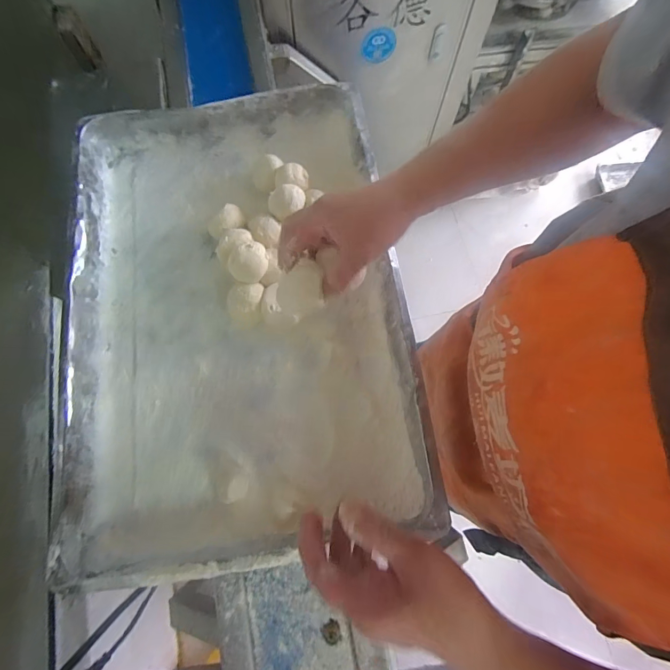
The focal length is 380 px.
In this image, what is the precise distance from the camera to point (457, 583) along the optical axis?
25.1 cm

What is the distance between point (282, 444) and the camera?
1.442 ft

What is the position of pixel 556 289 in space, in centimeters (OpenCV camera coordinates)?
(14.1, -2.9, 24.0)

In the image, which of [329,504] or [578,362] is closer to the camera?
[578,362]

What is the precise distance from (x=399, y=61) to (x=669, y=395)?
3.275 feet

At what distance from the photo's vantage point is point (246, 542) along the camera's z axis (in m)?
0.385

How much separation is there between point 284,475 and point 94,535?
0.208 meters

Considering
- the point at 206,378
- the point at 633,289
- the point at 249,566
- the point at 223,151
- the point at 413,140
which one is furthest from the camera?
the point at 413,140

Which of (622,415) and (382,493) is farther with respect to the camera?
(382,493)

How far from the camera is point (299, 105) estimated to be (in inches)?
21.47

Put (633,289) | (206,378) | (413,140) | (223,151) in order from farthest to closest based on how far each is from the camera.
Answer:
(413,140) > (223,151) > (206,378) > (633,289)

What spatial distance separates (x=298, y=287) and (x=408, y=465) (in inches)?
8.91

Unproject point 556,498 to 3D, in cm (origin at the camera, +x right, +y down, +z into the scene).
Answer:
(14.3, 10.6, 24.3)

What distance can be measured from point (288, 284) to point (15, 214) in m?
1.250

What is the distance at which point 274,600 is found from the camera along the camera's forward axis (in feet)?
1.339

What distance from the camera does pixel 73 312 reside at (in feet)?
1.454

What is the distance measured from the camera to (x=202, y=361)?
1.544 ft

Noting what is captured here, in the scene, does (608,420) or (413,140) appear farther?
(413,140)

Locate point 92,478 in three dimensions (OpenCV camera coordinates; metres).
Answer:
(-0.266, 0.157, 0.411)

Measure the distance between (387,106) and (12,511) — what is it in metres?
1.470

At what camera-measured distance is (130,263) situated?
50.3 cm

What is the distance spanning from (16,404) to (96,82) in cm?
100.2

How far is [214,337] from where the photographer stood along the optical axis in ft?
1.577
